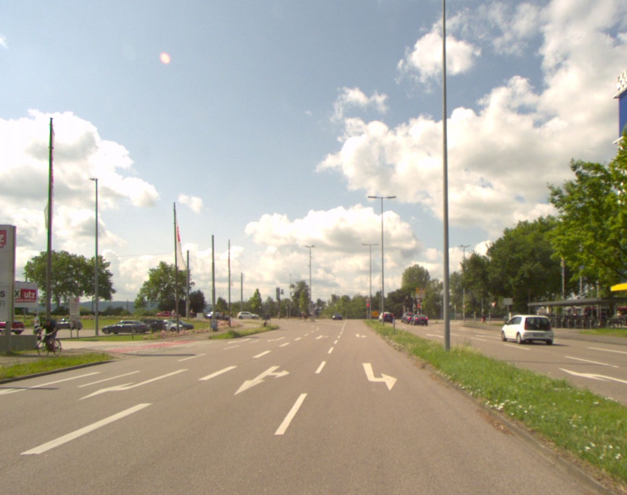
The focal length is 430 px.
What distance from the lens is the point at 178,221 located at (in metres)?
39.5

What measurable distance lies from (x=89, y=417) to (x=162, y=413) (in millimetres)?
1297

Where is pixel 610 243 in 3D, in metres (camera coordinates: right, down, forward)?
(19.97, -0.26, 27.75)

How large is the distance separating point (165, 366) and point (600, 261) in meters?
28.7

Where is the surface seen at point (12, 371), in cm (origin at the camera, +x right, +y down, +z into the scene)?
(-911, 387, 1375)

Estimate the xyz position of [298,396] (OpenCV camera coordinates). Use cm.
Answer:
(-28, 309, 871)

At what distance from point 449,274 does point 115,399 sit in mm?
9611

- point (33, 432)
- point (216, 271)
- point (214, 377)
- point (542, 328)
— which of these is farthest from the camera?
point (216, 271)

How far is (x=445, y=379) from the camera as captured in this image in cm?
881

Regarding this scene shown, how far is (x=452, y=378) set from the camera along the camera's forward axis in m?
8.42

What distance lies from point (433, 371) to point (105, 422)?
23.8 ft

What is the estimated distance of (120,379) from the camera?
1278 centimetres

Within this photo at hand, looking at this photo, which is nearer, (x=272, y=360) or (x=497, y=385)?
(x=497, y=385)

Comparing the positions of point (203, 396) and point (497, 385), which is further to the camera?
point (203, 396)

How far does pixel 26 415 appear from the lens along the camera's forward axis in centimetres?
831

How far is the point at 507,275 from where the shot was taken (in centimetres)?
5483

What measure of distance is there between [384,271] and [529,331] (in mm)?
21309

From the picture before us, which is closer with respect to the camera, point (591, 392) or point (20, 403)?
point (591, 392)

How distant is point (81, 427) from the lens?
711cm

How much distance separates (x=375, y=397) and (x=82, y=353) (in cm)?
1825

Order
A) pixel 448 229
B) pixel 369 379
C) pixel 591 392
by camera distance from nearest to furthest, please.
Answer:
1. pixel 591 392
2. pixel 369 379
3. pixel 448 229

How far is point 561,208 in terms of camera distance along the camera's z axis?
30877 millimetres

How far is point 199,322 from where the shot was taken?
2729 inches
